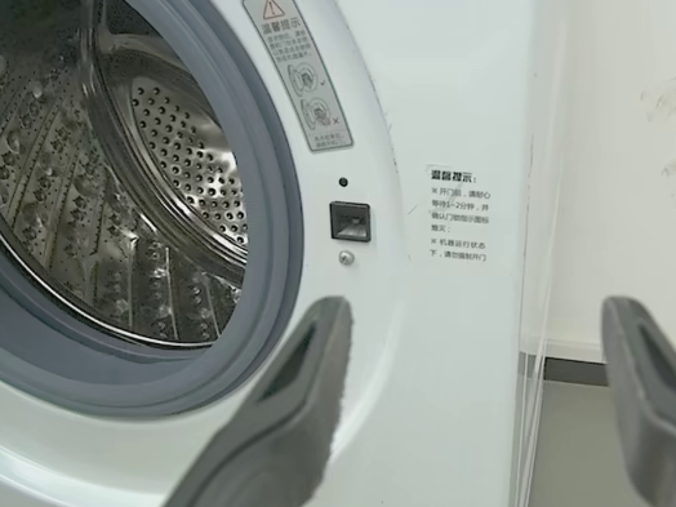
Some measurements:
[request] What's the camera's distance to the surface at (287, 173)?
1: 0.369 metres
2: 0.173 metres
3: 0.081 metres
4: 0.038 metres
[reply] 1
[request] Tell me the distance from the viewpoint to the surface at (308, 367).
1: 0.058 metres
2: 0.093 metres
[reply] 2
[request] Depth-wise, how much farther is the surface at (515, 49) than the surface at (218, 498)?
1: 0.202 metres
2: 0.109 metres
[reply] 1
[request] Ranking the surface at (209, 182) and the surface at (266, 261) by distance from the camera, which comes out farther?
1: the surface at (266, 261)
2: the surface at (209, 182)
[reply] 2
[request] distance the surface at (287, 173) and the surface at (266, 261)
1: 0.027 metres
2: 0.055 metres
3: 0.014 metres
[reply] 2
